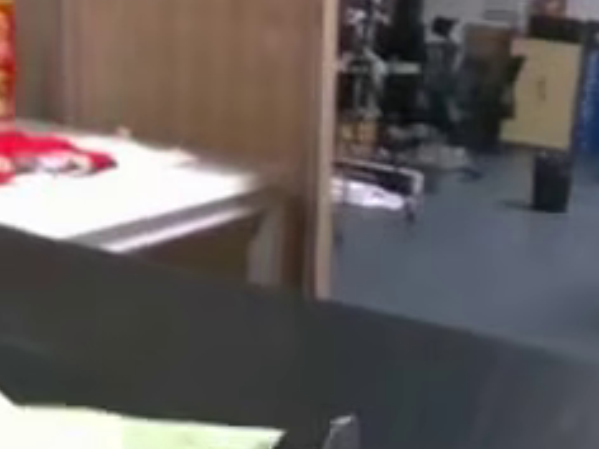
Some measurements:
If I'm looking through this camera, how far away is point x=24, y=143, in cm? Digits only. 122.3
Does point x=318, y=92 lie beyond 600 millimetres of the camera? yep
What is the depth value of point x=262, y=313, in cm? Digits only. 66.9
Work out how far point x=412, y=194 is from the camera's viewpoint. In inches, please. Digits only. 201.1
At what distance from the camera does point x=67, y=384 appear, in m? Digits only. 0.536
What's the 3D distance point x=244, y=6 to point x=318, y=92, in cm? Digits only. 50.9
